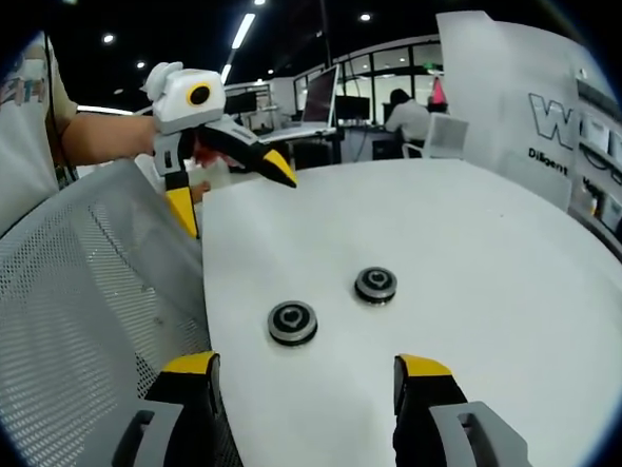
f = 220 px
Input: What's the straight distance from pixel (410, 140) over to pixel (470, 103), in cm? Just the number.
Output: 94.1
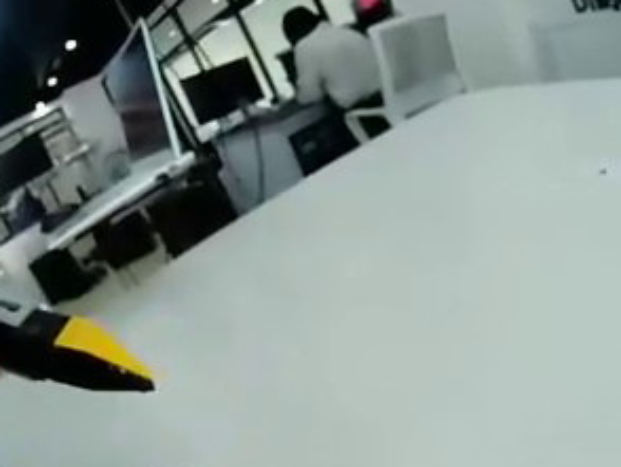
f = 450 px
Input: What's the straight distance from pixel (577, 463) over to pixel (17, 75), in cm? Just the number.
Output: 478.7
